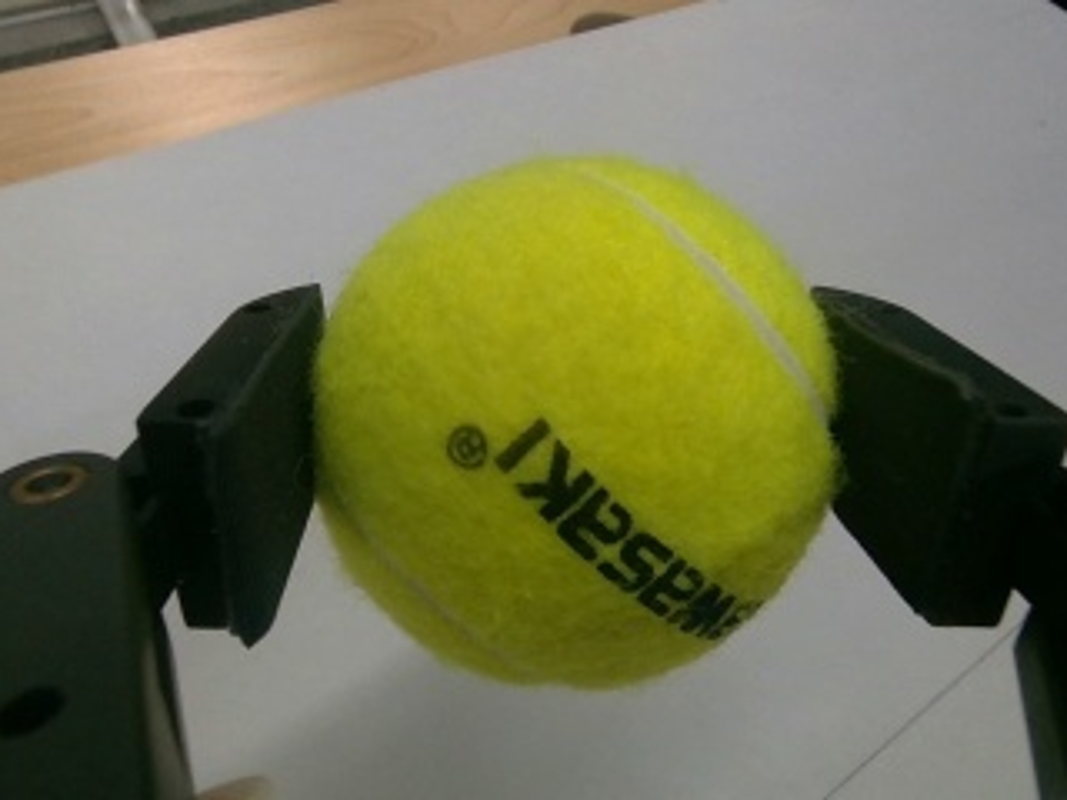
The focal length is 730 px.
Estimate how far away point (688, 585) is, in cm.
8.6
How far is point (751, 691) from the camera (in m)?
0.190
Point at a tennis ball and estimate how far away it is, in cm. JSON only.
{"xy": [578, 361], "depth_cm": 8.0}
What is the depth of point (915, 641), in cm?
20.4
